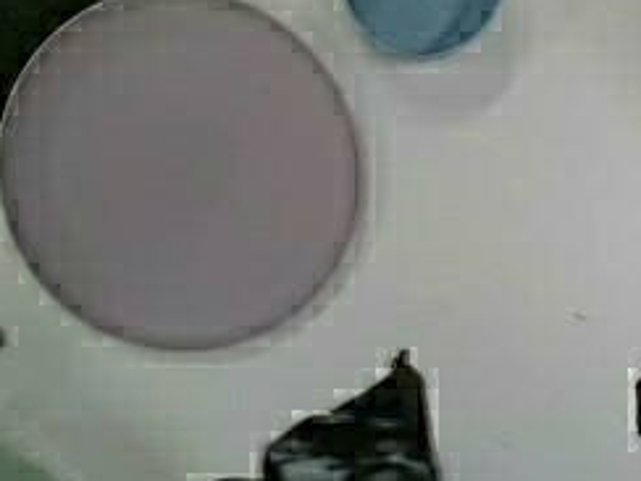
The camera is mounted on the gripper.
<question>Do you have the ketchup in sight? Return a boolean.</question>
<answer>False</answer>
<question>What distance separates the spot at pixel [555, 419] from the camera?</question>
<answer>About 0.531m from the camera.</answer>
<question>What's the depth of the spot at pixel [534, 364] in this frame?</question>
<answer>Maybe 0.535m.</answer>
